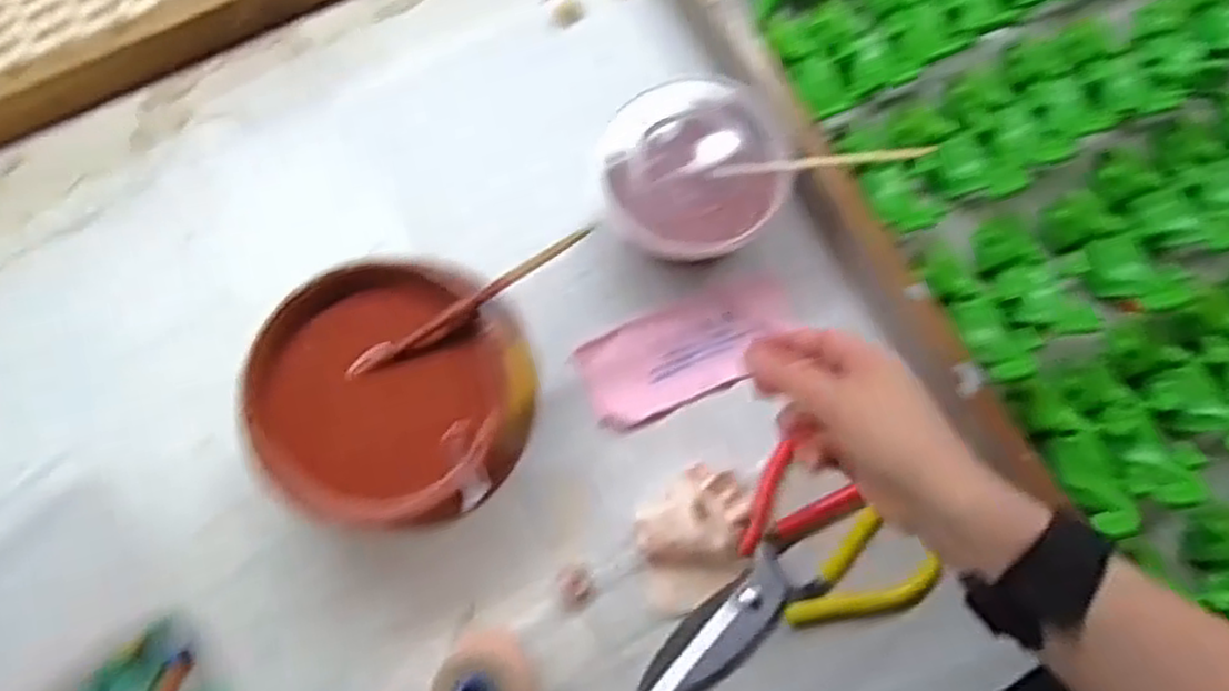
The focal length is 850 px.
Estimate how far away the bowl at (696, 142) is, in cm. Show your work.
Edges: (597, 177), (791, 177)
Real size: about 12.4 cm
Size in pixels = 791 - 597 = 194 px
Depth = focal length * real size / size in pixels = 850 * 12.4 / 194 = 54.3 cm
